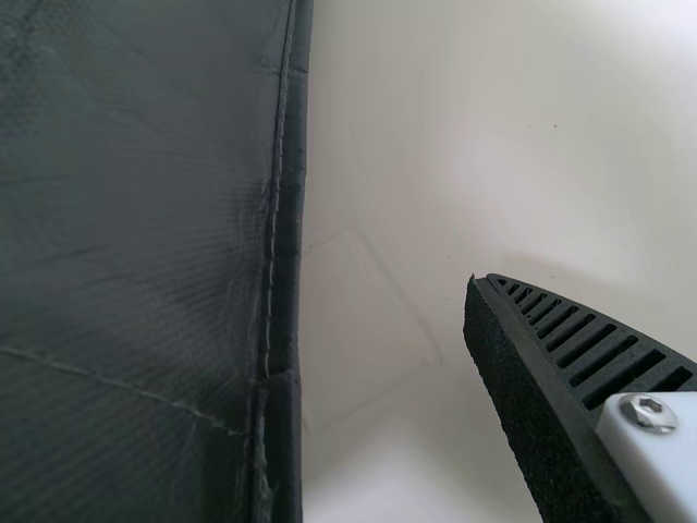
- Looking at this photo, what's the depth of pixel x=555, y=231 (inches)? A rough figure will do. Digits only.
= 6
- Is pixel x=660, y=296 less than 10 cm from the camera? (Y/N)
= N
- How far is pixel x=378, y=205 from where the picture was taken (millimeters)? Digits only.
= 170
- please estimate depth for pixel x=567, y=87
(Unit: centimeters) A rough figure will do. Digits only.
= 17
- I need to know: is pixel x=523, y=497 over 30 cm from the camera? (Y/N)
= N
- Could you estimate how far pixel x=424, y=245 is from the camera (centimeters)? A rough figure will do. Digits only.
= 16
